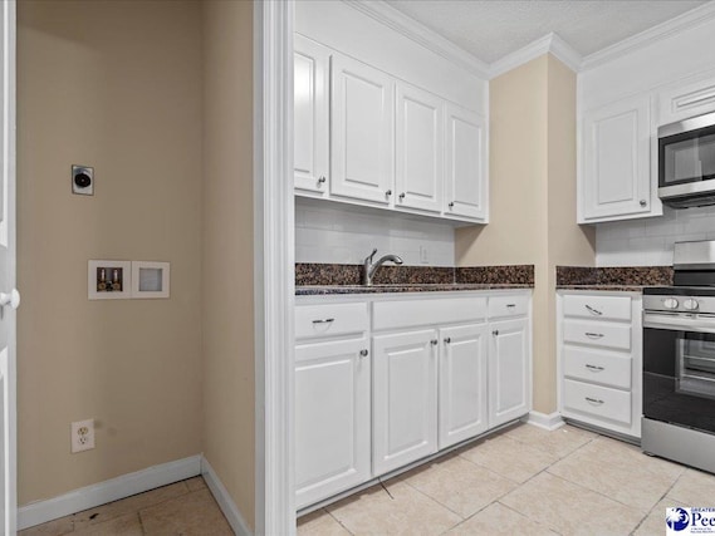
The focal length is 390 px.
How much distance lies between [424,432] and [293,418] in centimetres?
88

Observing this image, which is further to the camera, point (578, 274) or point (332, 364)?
point (578, 274)

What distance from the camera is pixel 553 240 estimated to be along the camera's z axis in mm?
2580

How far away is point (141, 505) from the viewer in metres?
1.62

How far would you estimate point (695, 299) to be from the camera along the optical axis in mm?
2000

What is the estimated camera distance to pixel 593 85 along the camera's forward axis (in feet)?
9.07

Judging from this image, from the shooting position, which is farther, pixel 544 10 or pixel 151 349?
pixel 544 10

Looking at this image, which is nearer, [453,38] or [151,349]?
[151,349]

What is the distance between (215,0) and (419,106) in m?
1.26

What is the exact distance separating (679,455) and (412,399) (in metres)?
1.41

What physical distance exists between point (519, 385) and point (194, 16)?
8.96 ft

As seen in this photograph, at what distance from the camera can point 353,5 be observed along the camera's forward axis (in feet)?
6.97

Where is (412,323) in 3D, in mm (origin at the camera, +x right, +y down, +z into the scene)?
(259, 261, 1861)

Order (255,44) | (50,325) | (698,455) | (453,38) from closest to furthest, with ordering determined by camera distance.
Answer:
1. (255,44)
2. (50,325)
3. (698,455)
4. (453,38)

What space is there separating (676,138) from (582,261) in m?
0.92

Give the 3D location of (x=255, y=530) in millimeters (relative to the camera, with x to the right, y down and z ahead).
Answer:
(-341, 876, 1298)

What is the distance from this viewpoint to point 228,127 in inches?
61.7

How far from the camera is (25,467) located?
1477mm

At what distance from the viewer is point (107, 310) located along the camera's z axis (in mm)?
1653

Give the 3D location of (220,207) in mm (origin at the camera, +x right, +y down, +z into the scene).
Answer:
(-584, -256, 1651)

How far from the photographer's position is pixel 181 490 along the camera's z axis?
5.67 feet

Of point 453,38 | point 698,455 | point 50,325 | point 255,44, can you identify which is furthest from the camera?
point 453,38

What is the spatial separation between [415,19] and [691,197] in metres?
1.90
